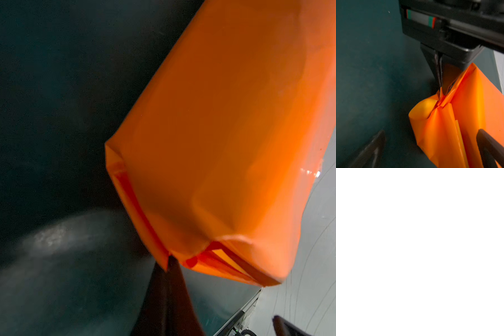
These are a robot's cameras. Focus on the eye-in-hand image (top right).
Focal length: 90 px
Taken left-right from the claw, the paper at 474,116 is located 55 millimetres right.
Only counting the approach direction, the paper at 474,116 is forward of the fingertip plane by 21 millimetres.
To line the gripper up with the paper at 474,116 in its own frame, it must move 5 millimetres up.
